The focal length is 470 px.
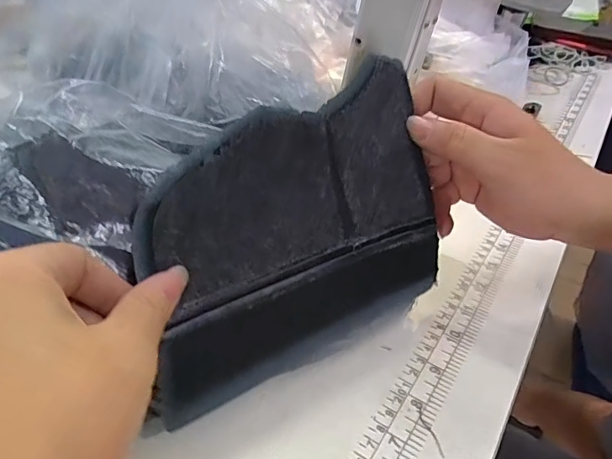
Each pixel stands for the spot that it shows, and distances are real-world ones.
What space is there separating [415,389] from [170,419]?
0.428 ft

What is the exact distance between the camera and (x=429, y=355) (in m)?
0.28

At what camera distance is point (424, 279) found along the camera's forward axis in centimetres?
27.2

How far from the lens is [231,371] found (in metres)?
0.21

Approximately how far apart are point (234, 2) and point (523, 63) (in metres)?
0.36

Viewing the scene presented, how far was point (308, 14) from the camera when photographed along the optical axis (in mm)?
535

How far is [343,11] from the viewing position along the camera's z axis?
55.5 centimetres

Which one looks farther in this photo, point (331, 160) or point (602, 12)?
point (602, 12)

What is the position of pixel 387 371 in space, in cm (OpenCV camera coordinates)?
(4.5, 7.9, 26.3)

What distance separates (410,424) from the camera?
239mm

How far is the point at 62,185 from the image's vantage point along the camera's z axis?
0.617 feet

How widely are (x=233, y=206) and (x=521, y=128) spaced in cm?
15.5

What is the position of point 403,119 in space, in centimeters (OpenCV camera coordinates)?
(5.5, -6.1, 26.4)

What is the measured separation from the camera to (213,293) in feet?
0.68

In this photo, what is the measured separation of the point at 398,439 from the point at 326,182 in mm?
131

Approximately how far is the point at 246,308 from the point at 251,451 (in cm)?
7.2

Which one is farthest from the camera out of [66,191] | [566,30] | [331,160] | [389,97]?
[566,30]

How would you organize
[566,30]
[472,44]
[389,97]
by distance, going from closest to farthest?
1. [389,97]
2. [472,44]
3. [566,30]

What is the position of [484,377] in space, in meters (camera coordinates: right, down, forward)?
(0.099, 0.082, 0.263)

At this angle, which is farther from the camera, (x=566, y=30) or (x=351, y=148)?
(x=566, y=30)

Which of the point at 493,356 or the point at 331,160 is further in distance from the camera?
the point at 493,356

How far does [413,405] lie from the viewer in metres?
0.25

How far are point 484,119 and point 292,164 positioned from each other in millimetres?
109
